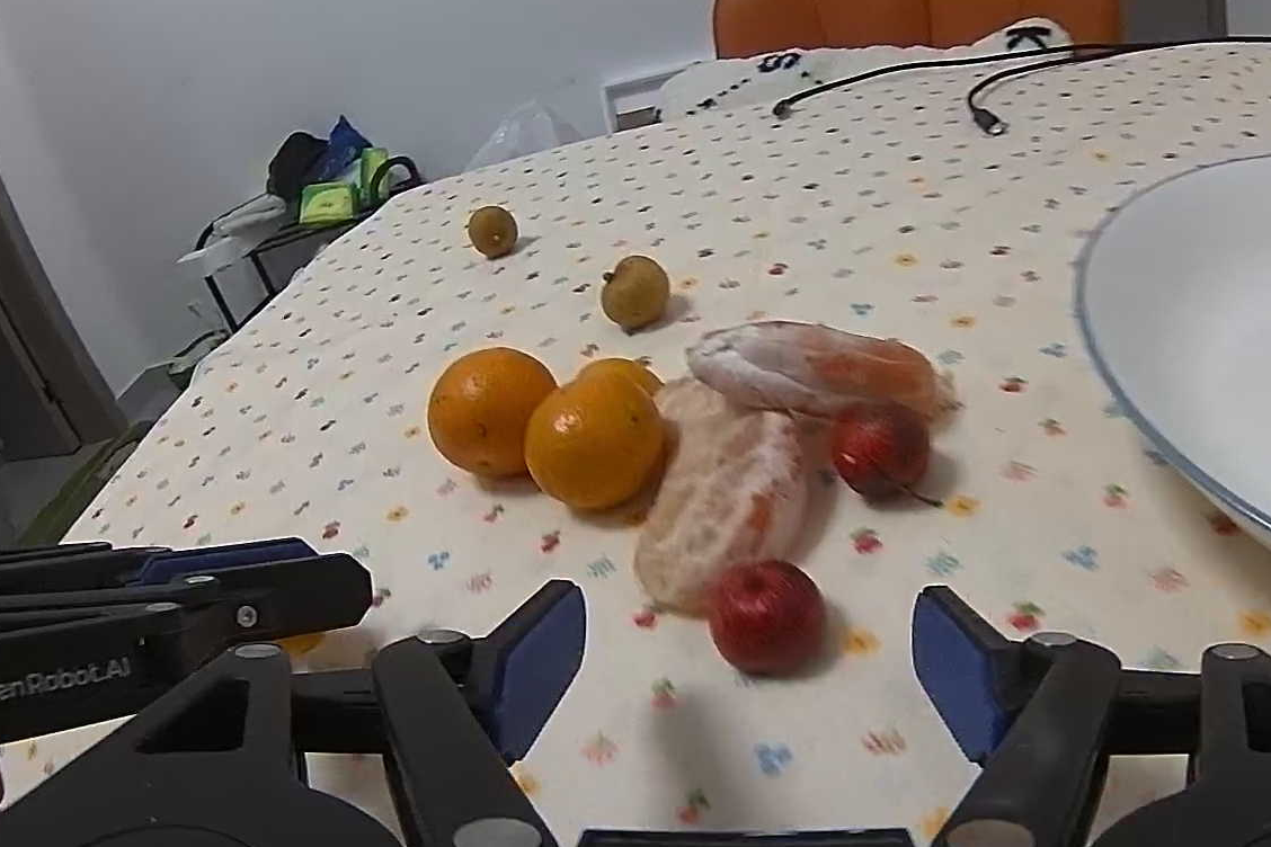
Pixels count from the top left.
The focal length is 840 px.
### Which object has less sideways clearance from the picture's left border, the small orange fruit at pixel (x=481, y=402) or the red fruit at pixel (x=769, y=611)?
the small orange fruit

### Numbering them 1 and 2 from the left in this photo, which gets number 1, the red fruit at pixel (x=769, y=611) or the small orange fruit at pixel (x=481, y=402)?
the small orange fruit

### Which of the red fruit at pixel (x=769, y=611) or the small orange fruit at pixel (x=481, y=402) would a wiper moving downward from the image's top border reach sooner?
the small orange fruit

